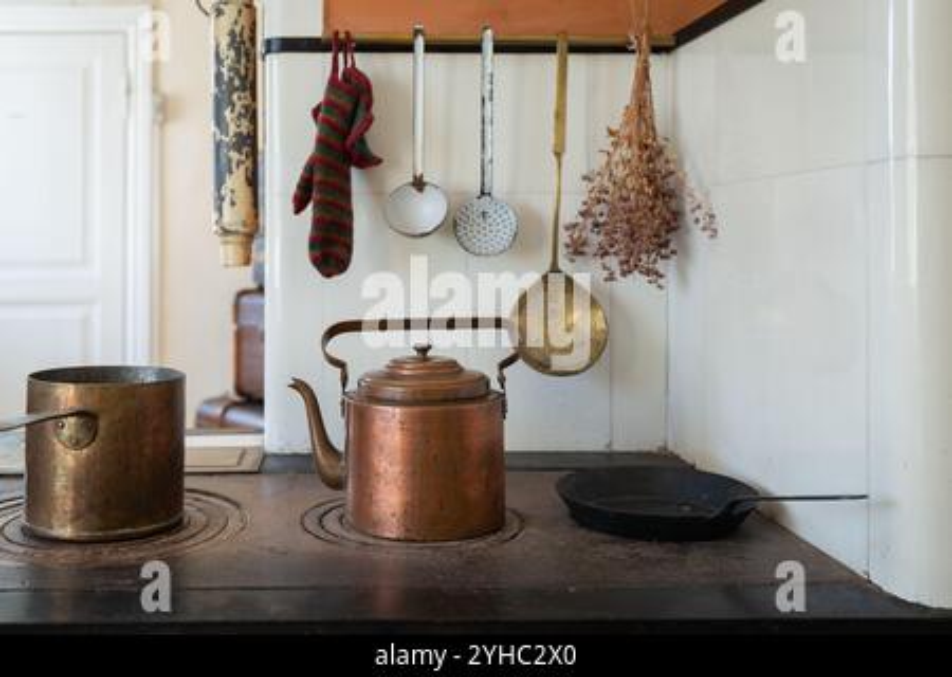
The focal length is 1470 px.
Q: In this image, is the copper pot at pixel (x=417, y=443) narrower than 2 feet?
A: yes
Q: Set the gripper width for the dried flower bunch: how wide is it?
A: approx. 0.6 feet
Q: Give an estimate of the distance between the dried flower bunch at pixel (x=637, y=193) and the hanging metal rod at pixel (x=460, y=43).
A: approx. 1.2 feet
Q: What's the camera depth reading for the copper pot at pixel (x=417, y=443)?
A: approx. 6.0 feet
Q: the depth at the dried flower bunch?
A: approx. 7.1 feet
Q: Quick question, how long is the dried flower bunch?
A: approx. 1.2 feet
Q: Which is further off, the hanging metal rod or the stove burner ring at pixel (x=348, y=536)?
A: the hanging metal rod
